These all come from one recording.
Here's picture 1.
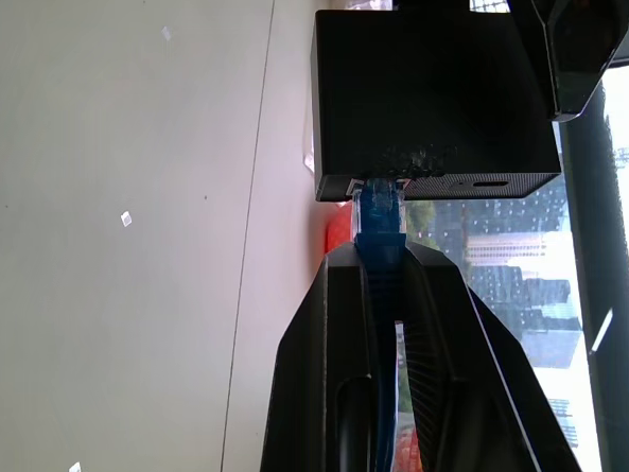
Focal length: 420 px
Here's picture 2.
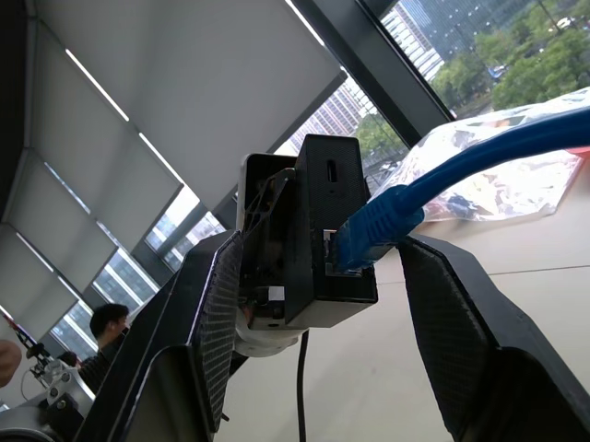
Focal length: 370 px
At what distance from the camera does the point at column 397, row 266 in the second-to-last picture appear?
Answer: 3.5 inches
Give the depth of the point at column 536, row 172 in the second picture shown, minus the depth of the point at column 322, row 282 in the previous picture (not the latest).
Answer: 14.2 inches
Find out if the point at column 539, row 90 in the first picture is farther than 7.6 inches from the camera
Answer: no
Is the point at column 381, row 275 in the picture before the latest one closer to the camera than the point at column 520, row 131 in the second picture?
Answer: no
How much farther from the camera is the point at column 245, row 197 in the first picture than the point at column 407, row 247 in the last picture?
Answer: 8.7 inches
